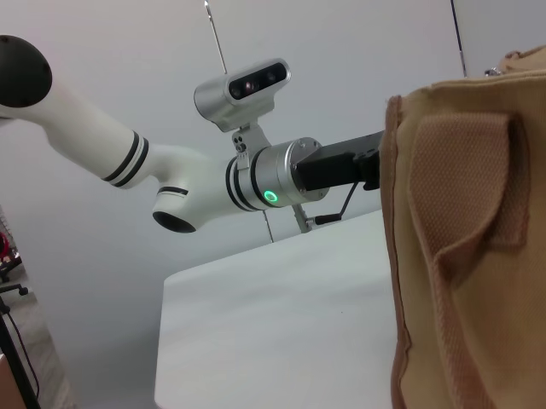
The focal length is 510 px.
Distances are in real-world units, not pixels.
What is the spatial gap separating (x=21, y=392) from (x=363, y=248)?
84.0 cm

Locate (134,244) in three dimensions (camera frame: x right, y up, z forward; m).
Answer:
(-0.231, -0.063, 0.829)

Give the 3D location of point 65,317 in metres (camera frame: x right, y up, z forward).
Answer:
(-0.339, -0.178, 0.827)

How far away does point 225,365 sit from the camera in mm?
493

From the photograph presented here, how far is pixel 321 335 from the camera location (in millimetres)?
503

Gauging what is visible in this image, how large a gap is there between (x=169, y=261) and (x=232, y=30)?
1.257ft

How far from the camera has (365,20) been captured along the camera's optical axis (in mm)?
852

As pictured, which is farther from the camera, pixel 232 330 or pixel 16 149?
pixel 16 149

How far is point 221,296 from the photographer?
679 mm

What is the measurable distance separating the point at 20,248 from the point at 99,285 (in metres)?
0.129

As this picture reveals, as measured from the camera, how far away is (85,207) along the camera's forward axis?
806mm

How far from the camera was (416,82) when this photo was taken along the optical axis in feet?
2.900

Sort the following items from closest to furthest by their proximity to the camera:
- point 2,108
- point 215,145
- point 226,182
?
point 2,108
point 226,182
point 215,145

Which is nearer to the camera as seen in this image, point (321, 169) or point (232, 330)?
point (321, 169)

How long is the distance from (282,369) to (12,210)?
0.539m

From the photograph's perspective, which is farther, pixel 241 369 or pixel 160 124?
pixel 160 124

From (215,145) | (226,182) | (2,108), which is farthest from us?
(215,145)

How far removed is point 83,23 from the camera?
2.542 feet

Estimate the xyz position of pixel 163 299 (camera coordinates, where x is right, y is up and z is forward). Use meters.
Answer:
(-0.161, -0.132, 0.725)

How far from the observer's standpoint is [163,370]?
0.514 metres

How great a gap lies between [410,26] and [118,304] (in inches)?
26.15

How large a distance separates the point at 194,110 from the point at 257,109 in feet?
1.148

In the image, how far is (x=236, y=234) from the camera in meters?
0.861
